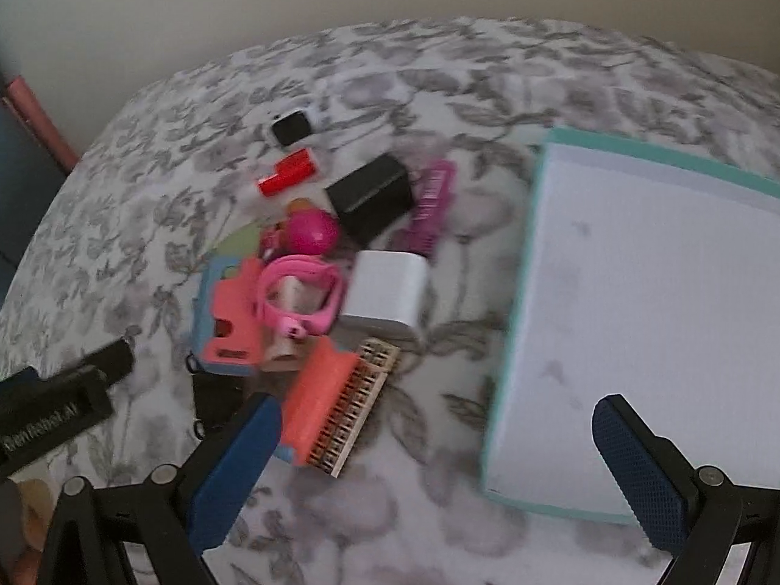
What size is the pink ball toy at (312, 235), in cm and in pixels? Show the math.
Physical span ≈ 3.0 cm
Opposite edges: (312, 208), (312, 255)
Apparent span = 255 − 208 = 47 px
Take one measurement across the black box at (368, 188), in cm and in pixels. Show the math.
Physical span ≈ 4.2 cm
Opposite edges: (357, 169), (389, 223)
Apparent span = √((389 − 357)² + (223 − 169)²) = 63 px
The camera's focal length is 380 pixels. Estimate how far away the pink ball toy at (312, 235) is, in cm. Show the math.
Distance = focal length × physical span ÷ apparent span = 380 × 3.0 ÷ 47 = 24.3 cm
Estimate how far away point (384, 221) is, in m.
0.249
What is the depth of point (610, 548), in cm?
14.1
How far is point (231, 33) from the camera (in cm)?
50.6
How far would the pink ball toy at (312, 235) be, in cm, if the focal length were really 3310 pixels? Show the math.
Distance = focal length × physical span ÷ apparent span = 3310 × 3.0 ÷ 47 = 211.3 cm
